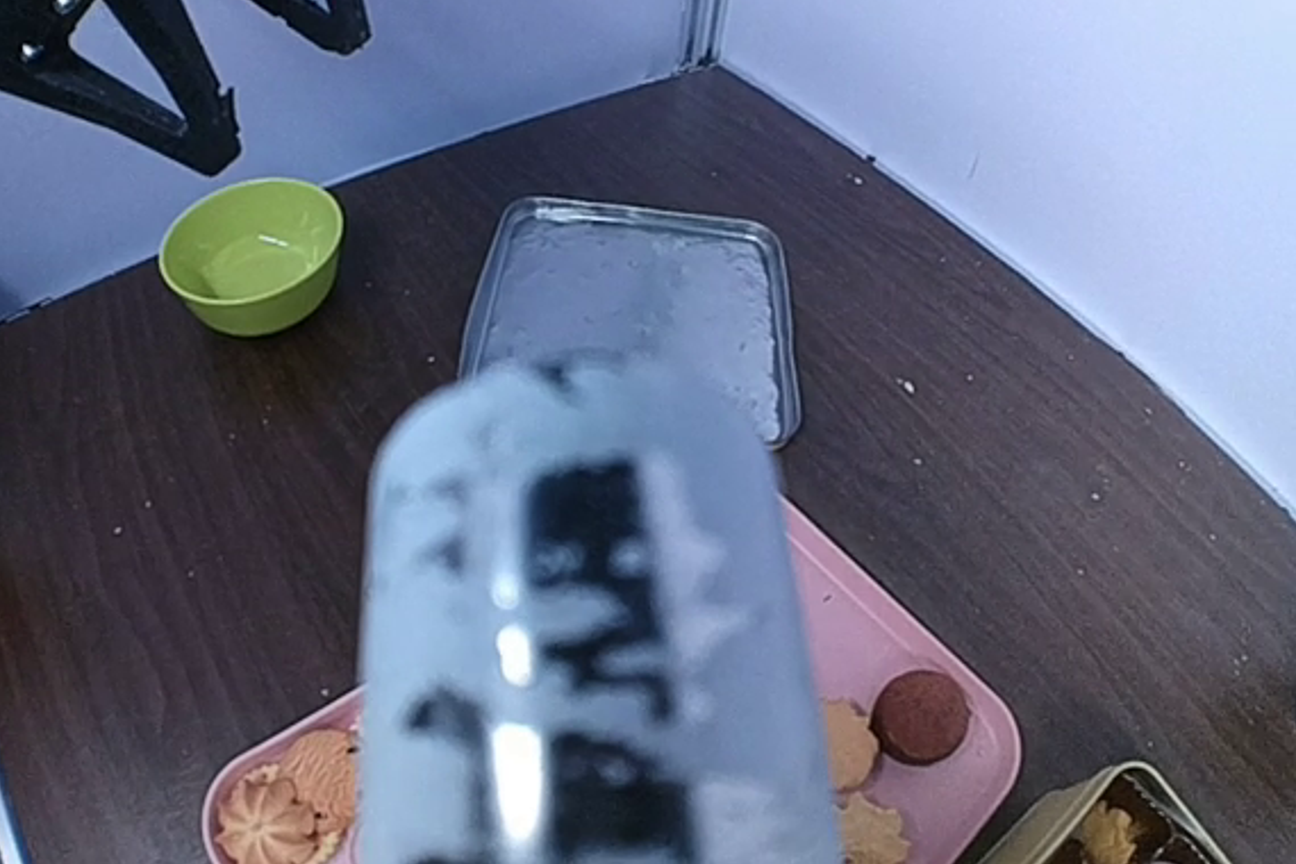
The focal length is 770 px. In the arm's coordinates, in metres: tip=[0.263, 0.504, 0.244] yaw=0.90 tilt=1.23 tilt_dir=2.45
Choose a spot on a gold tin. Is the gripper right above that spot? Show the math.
Gold tin: pixel (1135, 787)
Where the gripper would land: below the image
Offset right in the image ≈ 0.237 m
Offset up in the image ≈ -0.002 m
Image right, in the arm's axes = (cos(yaw), sin(yaw)) = (cos(0.90), sin(0.90)) = (0.622, 0.783)
Image up, in the arm's axes = (-sin(yaw), cos(yaw)) = (-0.783, 0.622)
Move = offset right × image right + offset up × image up = 0.237 × (0.622, 0.783) + (-0.002) × (-0.783, 0.622) = (0.149, 0.184) m
New position = tip + move = (0.263, 0.504) + (0.149, 0.184) = (0.412, 0.688) m
Distance to move = √(0.149² + 0.184²) = 0.237 m
Lined up (within 0.02 m)? 0.237 ≥ 0.02, so no
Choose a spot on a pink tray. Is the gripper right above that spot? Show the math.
Pink tray: pixel (869, 640)
Where the gripper would land: below the image
Offset right in the image ≈ 0.141 m
Offset up in the image ≈ 0.102 m
Image right, in the arm's axes = (cos(yaw), sin(yaw)) = (cos(0.90), sin(0.90)) = (0.622, 0.783)
Image up, in the arm's axes = (-sin(yaw), cos(yaw)) = (-0.783, 0.622)
Move = offset right × image right + offset up × image up = 0.141 × (0.622, 0.783) + 0.102 × (-0.783, 0.622) = (0.008, 0.174) m
New position = tip + move = (0.263, 0.504) + (0.008, 0.174) = (0.271, 0.678) m
Distance to move = √(0.008² + 0.174²) = 0.174 m
Lined up (within 0.02 m)? 0.174 ≥ 0.02, so no
